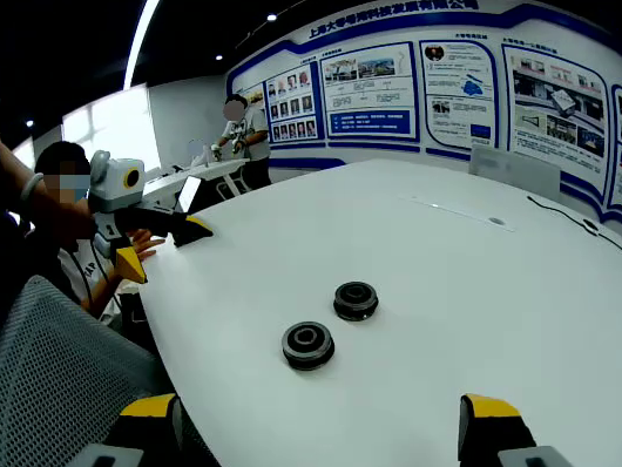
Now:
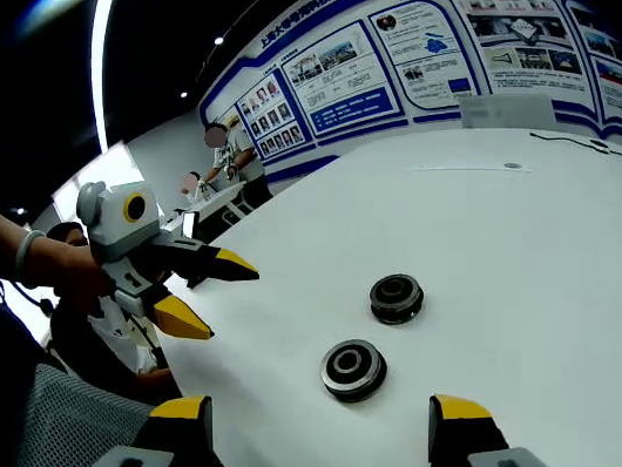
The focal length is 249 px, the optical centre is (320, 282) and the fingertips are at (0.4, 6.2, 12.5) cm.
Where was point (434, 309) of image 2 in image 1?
[386, 317]
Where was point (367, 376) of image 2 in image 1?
[318, 350]
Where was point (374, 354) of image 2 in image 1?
[327, 337]
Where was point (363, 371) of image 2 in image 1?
[315, 346]
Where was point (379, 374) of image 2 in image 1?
[327, 353]
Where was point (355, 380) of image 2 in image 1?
[308, 351]
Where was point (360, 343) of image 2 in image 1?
[319, 325]
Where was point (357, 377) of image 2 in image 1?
[310, 349]
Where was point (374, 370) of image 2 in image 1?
[324, 348]
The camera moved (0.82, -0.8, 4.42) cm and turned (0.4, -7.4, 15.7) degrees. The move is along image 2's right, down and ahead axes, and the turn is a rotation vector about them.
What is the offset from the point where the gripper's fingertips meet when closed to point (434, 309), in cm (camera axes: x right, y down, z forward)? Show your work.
In image 1: (386, 317)
Lens distortion: too large to triangulate
Depth by eye ≈ 18.6 cm
Right of the camera ≈ 9.3 cm
Down from the camera ≈ 2.1 cm
Offset = (right, down, depth) - fingertips = (9.3, 2.1, 18.6) - (0.4, 6.2, 12.5) = (8.9, -4.1, 6.1) cm
Would closing now pinch that exact spot? no
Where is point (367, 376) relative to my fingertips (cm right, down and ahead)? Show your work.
In image 1: (318, 350)
Lens distortion: too large to triangulate
Depth by eye ≈ 14.5 cm
Right of the camera ≈ 2.9 cm
Down from the camera ≈ 5.8 cm
Offset = (right, down, depth) - fingertips = (2.9, 5.8, 14.5) - (0.4, 6.2, 12.5) = (2.5, -0.4, 2.0) cm
Would closing now pinch that exact spot? no
